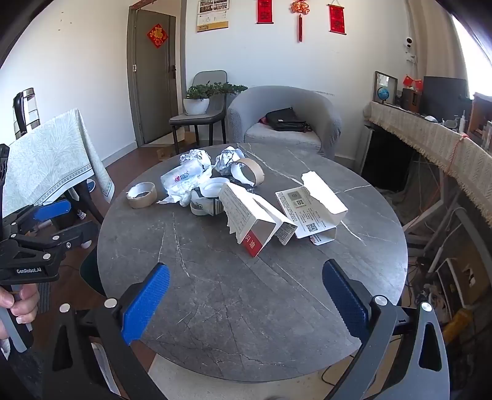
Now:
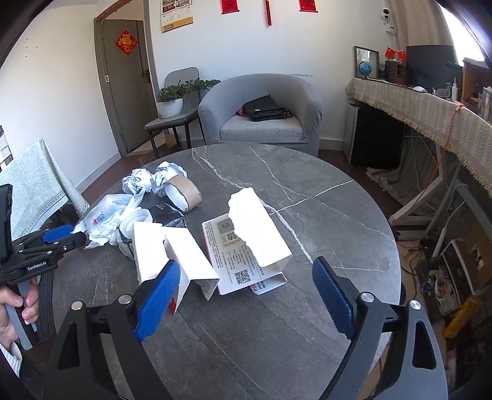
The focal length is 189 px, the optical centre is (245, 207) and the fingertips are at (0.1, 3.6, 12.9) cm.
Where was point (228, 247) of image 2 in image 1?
[299, 208]
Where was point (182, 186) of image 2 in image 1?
[251, 166]
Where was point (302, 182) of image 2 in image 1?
[333, 180]
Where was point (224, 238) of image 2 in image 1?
[295, 203]
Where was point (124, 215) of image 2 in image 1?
[201, 179]
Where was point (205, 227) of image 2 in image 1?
[278, 195]
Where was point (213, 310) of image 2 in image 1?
[286, 254]
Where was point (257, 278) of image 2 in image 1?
[321, 229]
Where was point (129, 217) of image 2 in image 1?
[206, 182]
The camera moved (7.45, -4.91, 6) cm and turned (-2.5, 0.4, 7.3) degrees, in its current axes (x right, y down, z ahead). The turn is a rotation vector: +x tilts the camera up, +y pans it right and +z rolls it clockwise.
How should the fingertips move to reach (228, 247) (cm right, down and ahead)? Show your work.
Same point in image 1: (299, 208)
Lens distortion: small
With the camera's turn undone = (299, 208) rotated by (2.5, -0.4, -7.3) degrees = (297, 193)
Parallax in x = 297 - 228 = 69 px
Pixels from centre = 297 - 245 = 52 px
Depth = (focal length * move right - pixels from centre * move ahead) / parallax = (189 * 7.45 - 52 * 6) / 69 = (1408.05 - 312) / 69 = 1096.05 / 69 = 15.9 cm
Right of the camera = (x - centre x) * depth / focal length = (228 - 245) * 15.9 / 189 = -1.4 cm
Down from the camera = (y - centre y) * depth / focal length = (247 - 207) * 15.9 / 189 = 3.4 cm
From the fingertips = (right, down, depth) - fingertips = (-1.4, 3.4, 15.9) - (0.1, 3.6, 12.9) = (-1.5, -0.2, 3.0) cm
Would the fingertips close on that exact spot? no
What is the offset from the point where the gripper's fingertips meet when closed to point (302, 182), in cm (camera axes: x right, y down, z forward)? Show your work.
Same point in image 1: (333, 180)
Lens distortion: too large to triangulate
Estimated depth ≈ 26.8 cm
Right of the camera ≈ 8.4 cm
Down from the camera ≈ -3.7 cm
From the fingertips = (right, down, depth) - fingertips = (8.4, -3.7, 26.8) - (0.1, 3.6, 12.9) = (8.3, -7.3, 13.9) cm
Would the fingertips close on that exact spot? no
